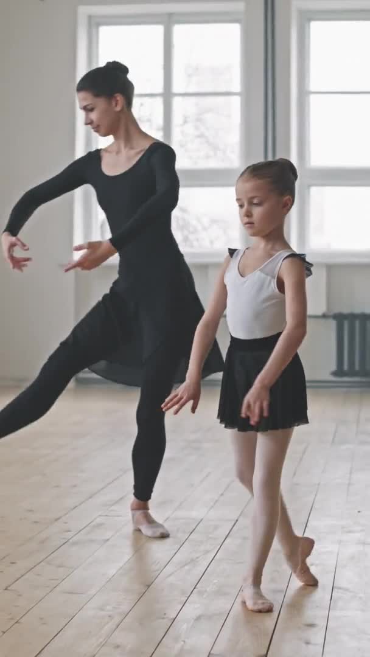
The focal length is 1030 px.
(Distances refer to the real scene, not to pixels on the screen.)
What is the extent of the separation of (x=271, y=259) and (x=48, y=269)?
5.39 metres

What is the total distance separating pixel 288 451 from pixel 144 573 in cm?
206

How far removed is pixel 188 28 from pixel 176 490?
4832 mm

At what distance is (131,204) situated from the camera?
285 centimetres

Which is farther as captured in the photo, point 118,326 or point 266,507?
point 118,326

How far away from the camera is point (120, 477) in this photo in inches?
150

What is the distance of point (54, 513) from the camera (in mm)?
3176

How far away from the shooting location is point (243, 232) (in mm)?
7387

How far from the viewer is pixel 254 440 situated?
2225 millimetres

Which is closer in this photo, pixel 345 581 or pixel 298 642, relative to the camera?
pixel 298 642

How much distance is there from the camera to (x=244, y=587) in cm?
221

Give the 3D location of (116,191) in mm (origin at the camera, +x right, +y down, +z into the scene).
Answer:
(-190, -382, 2867)

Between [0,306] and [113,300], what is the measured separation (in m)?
4.66

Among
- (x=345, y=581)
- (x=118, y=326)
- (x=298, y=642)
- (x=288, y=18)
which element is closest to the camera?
(x=298, y=642)

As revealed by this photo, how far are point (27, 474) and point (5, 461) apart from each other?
317mm

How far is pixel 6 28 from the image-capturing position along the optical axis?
290 inches

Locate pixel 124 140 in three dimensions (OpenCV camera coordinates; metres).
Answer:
(-0.17, -0.53, 2.90)

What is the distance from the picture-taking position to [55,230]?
739cm

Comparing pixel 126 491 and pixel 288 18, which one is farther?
pixel 288 18

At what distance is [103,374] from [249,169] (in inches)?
41.9

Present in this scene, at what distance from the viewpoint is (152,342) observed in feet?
9.46

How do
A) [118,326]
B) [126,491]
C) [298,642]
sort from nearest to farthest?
[298,642], [118,326], [126,491]

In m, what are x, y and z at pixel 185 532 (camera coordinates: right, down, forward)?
(0.00, 0.58, 2.93)
